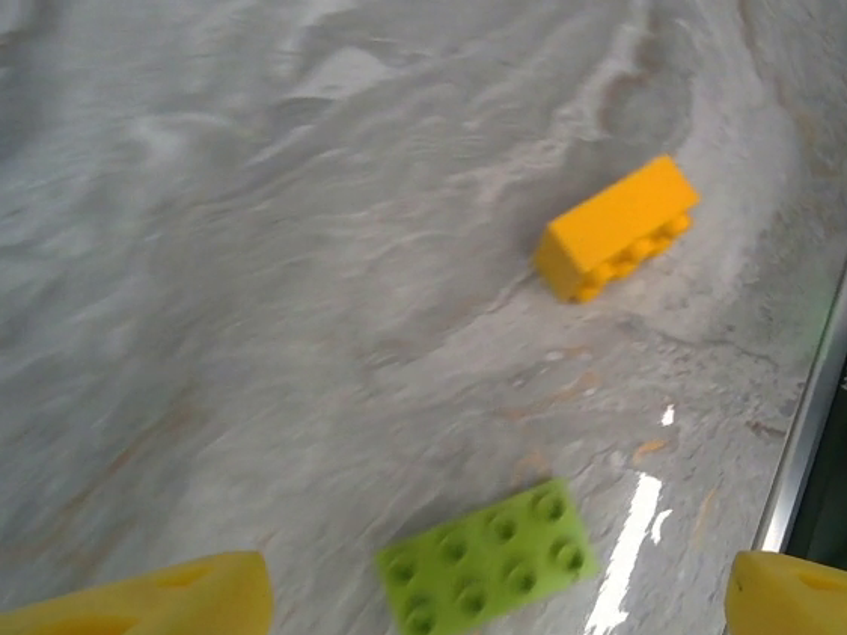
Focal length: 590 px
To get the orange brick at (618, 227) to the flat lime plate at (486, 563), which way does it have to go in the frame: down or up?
down
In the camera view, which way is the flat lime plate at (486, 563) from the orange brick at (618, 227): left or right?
left
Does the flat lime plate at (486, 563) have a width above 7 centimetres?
No
